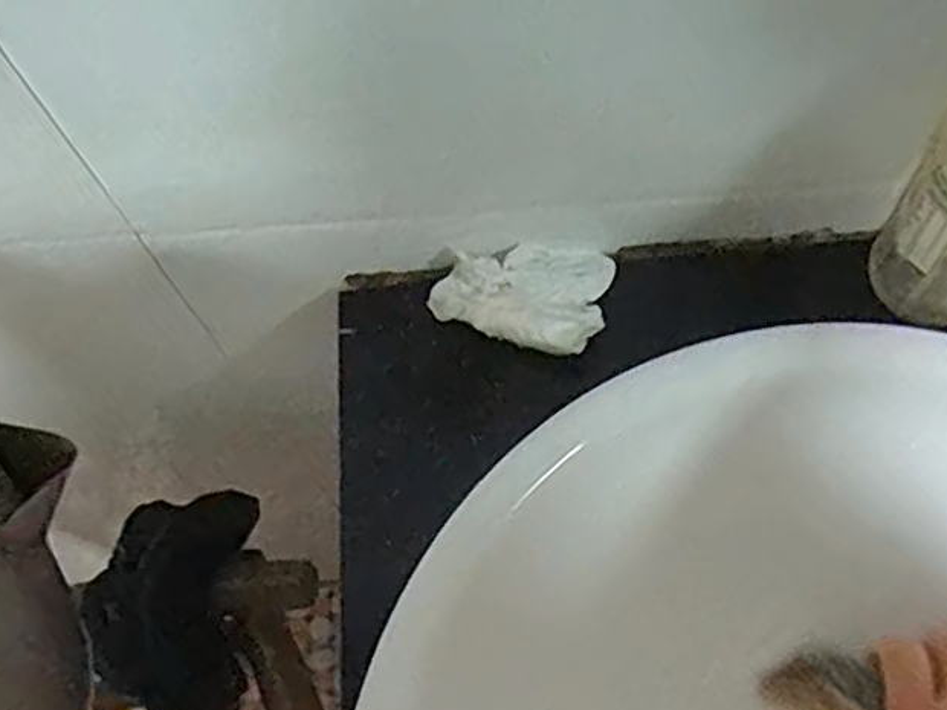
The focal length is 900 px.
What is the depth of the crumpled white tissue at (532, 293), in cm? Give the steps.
Opposite edges: (429, 289), (605, 325)
Real span: about 10.2 cm
Apparent span = sqrt((605 - 429)^2 + (325 - 289)^2) = 180 px
Distance from the camera = focal length * real span / apparent span = 900 * 10.2 / 180 = 51.0 cm
